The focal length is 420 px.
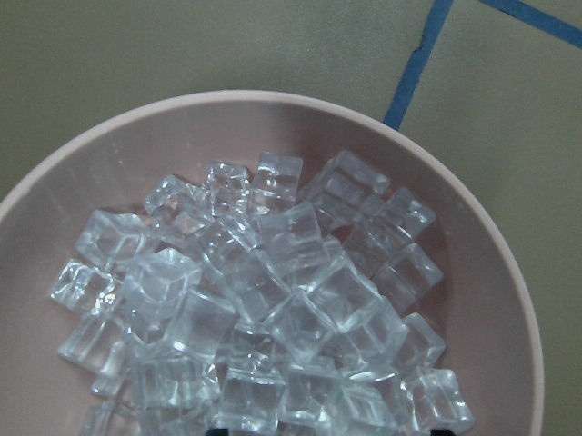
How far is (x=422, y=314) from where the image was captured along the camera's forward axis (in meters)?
0.197

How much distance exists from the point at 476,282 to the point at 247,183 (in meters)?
0.103

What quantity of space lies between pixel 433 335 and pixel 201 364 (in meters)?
0.105

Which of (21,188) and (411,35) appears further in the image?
(411,35)

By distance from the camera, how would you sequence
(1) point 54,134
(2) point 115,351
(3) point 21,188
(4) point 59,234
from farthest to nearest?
(1) point 54,134 → (2) point 115,351 → (4) point 59,234 → (3) point 21,188

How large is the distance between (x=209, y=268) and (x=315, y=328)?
0.169 ft

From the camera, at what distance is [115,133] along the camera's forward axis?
13.8 centimetres

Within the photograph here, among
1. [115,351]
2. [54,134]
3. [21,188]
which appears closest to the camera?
[21,188]

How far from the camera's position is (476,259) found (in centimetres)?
15.6

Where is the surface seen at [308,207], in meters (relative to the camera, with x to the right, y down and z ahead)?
(0.007, -0.004, 0.181)

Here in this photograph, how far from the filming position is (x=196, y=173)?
0.618 ft

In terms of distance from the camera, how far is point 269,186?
186 millimetres

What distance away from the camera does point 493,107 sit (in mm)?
239

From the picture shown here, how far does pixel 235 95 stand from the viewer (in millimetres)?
137

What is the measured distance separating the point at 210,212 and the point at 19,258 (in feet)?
0.244

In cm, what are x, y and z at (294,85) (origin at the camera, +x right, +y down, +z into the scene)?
(0.1, -7.3, 23.4)

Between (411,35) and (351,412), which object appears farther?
(411,35)

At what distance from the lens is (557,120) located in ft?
0.790

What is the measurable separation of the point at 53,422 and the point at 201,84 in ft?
0.582

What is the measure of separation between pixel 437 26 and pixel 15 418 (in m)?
0.276

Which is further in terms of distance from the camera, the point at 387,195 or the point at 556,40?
the point at 556,40

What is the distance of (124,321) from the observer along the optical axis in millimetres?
184

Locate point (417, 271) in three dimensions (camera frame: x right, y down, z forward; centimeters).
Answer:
(5.6, 2.4, 18.7)
